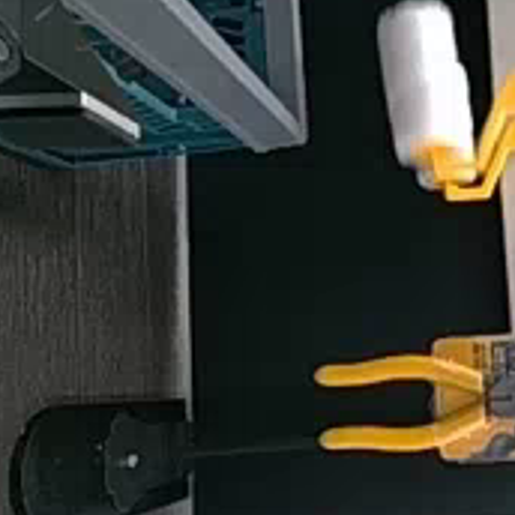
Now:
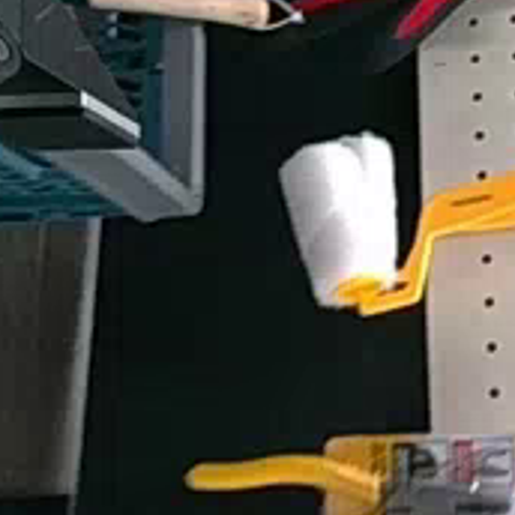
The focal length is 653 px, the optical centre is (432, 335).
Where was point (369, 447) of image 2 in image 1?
[471, 346]
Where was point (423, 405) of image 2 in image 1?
[503, 309]
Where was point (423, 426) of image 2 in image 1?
[506, 328]
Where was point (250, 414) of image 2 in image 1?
[341, 323]
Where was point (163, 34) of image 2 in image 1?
out of view
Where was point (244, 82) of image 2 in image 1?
[313, 6]
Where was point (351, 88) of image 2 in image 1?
hidden
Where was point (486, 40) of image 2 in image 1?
out of view
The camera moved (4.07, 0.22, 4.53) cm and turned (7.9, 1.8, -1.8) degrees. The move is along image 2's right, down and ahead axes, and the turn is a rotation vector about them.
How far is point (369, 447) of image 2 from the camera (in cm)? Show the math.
In image 1: (471, 346)
Lens distortion: small
Corrected for the turn = (471, 346) rotated by (-7.9, -1.8, 1.8) degrees = (449, 438)
Shift in x = 449 - 369 = 80 px
Pixels from centre = 449 - 432 = 17 px
Depth = (focal length · move right - pixels from centre · move ahead) / shift = (653 · 4.07 - 17 · 4.53) / 80 = (2657.71 - 77.01) / 80 = 2580.7 / 80 = 32.3 cm
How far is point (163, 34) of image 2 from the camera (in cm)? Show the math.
In image 1: out of view, so can't triangulate
Depth ≈ 35.4 cm
